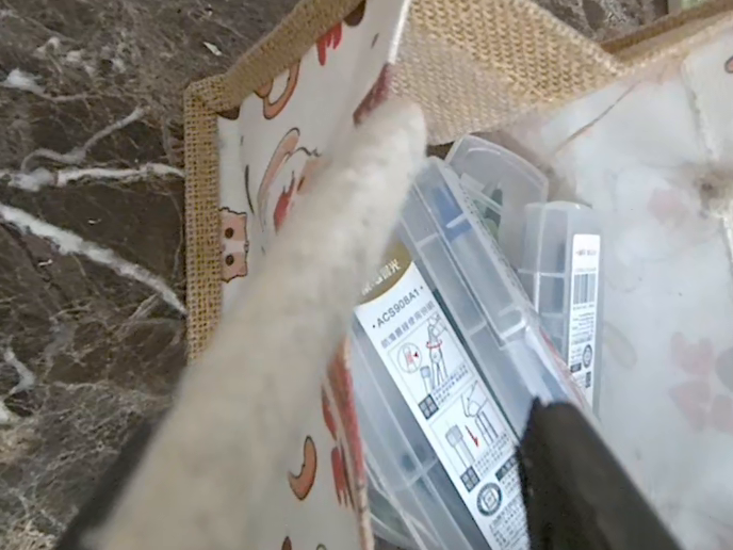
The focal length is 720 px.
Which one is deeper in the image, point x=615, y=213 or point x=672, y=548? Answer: It's point x=615, y=213.
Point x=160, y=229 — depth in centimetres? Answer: 26.0 centimetres.
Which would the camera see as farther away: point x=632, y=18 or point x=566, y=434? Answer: My answer is point x=632, y=18.
